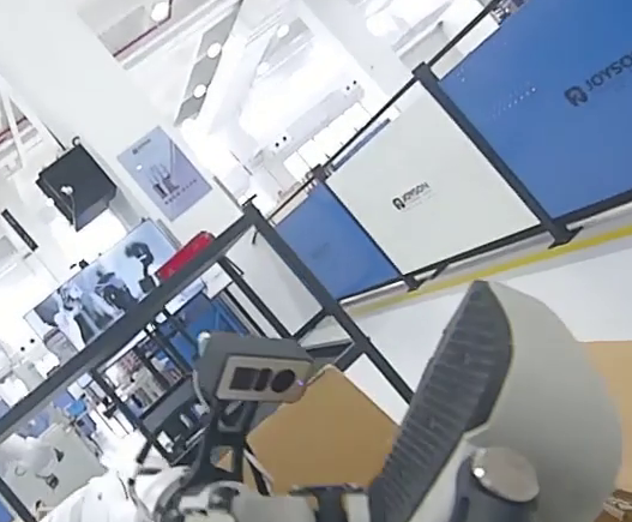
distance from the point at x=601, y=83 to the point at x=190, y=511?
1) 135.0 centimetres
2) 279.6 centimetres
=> 2
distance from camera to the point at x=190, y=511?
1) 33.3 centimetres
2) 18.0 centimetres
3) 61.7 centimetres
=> 1
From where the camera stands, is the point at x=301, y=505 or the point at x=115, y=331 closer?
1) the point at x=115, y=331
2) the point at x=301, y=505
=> 2
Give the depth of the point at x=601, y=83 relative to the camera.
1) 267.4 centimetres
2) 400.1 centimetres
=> 1
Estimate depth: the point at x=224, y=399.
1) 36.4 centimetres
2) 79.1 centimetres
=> 1
